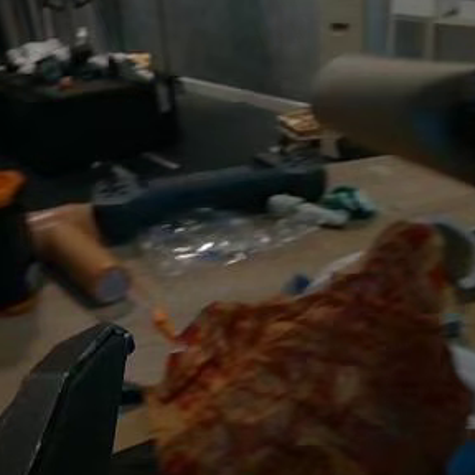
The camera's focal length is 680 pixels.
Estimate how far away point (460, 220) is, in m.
0.578
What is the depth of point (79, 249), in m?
0.492
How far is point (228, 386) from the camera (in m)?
0.299
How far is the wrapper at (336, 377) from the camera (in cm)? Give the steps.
Physical size ≈ 14.3 cm
Edges: (149, 414), (450, 355)
Size in pixels = √((450 − 149)² + (414 − 355)²) = 307 px
Depth = focal length × physical size ÷ size in pixels = 680 × 14.3 ÷ 307 = 31.7 cm
